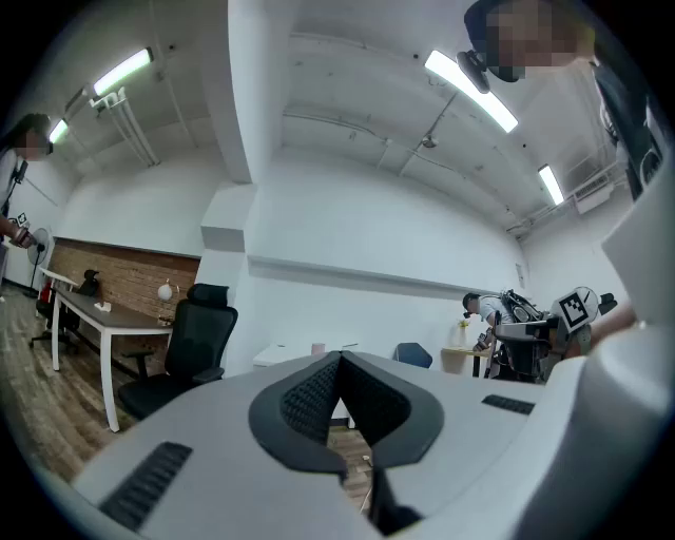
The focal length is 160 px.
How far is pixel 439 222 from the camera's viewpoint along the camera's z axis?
6.506 feet

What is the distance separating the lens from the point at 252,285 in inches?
54.77

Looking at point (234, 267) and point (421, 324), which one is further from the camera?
point (421, 324)

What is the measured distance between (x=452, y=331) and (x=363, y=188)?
7.020ft

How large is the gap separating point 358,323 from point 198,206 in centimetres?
214.0

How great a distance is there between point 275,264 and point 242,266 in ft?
1.088

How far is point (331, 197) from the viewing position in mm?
1687

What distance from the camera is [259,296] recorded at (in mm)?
1375

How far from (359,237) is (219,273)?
1.337 metres

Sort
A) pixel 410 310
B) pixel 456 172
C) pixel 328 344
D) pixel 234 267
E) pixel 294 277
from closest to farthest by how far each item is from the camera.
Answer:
pixel 234 267 → pixel 328 344 → pixel 294 277 → pixel 410 310 → pixel 456 172

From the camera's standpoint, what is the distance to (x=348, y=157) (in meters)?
1.992

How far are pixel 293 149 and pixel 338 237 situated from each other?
1.518m

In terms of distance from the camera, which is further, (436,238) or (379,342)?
(436,238)

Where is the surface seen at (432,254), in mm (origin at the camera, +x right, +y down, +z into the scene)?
(1172, -184, 1754)

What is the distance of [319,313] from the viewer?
1442mm

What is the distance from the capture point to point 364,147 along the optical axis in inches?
71.22

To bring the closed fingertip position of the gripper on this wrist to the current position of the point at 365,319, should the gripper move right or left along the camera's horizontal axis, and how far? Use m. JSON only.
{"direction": "right", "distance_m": 0.278}

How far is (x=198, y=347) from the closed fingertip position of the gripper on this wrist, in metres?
1.262

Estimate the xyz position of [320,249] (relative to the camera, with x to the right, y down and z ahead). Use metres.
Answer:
(-0.151, -0.190, 1.461)

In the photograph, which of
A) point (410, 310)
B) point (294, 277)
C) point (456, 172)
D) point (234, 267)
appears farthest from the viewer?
point (456, 172)

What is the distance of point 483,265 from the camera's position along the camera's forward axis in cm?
197.0

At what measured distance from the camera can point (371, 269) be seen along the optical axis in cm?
151.0

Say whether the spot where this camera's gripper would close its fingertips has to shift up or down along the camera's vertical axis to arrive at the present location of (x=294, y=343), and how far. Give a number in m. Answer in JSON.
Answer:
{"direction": "down", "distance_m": 0.603}

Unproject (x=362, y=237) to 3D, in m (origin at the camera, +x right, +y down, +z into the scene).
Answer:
(0.266, -0.330, 1.602)

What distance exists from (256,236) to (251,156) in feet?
2.453

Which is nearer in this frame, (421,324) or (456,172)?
(421,324)

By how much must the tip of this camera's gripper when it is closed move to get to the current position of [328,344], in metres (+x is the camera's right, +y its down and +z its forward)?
(-0.080, 0.630, 1.264)
